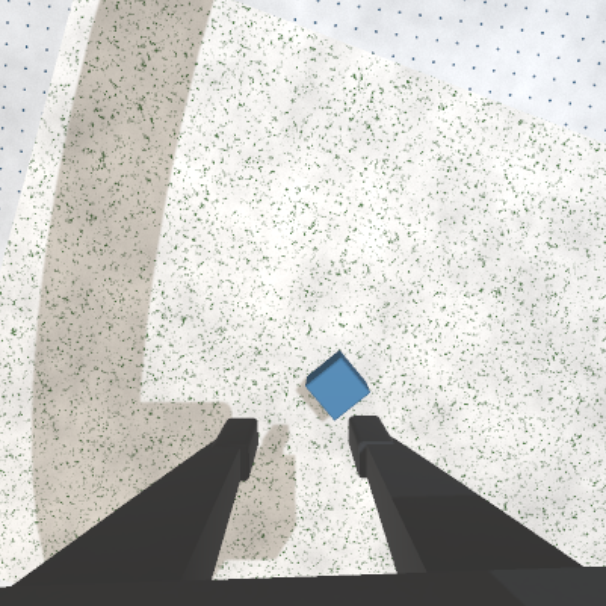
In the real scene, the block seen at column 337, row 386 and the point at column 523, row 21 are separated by 0.258 m, point to point.
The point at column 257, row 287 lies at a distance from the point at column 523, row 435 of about 0.213 m.
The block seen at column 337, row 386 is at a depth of 0.263 m.
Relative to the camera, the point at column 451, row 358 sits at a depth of 0.287 m.
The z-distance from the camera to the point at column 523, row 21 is 0.272 m.
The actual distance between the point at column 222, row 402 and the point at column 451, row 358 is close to 0.162 m.
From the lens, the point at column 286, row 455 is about 0.298 m away.
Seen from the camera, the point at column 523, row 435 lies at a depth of 0.288 m.
